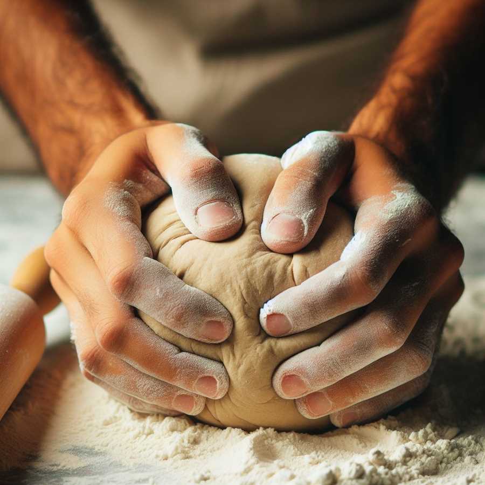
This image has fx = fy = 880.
depth of point <432, 116> relative to point <317, 189>, how much more
1) 26.0 cm
2) 13.2 cm
3) 51.4 cm
2) 13.2 cm

depth of point <418, 150> relative to the light brown dough seen at <247, 295>, how much more
1) 21.5 cm
2) 10.8 cm
2) 10.8 cm

Find the depth of point <116, 235>.
1) 384.5 cm
2) 86.8 cm
3) 41.3 cm
4) 182.7 cm
3) 41.3 cm

